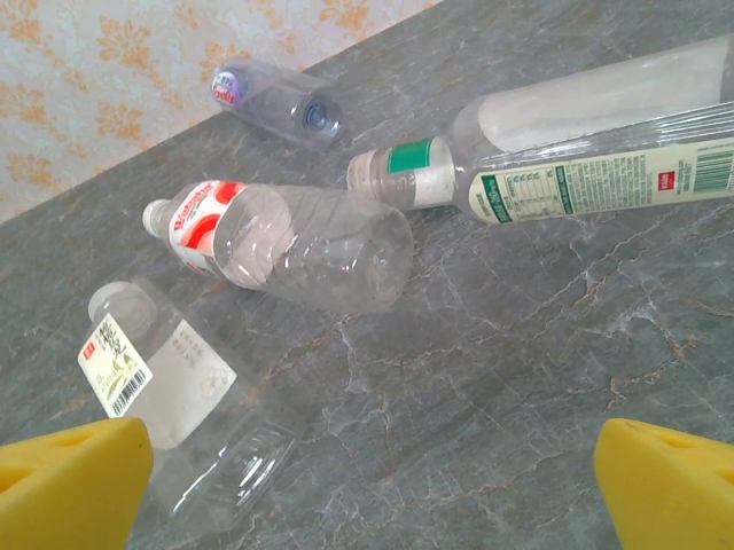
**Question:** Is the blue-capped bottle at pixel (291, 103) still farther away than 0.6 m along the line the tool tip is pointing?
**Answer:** No

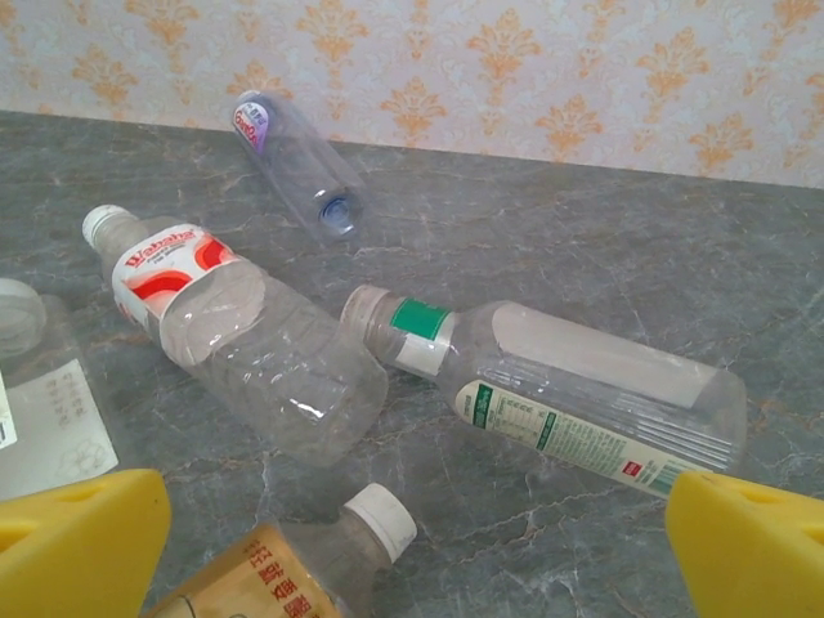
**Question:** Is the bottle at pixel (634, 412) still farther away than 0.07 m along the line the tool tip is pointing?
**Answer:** Yes

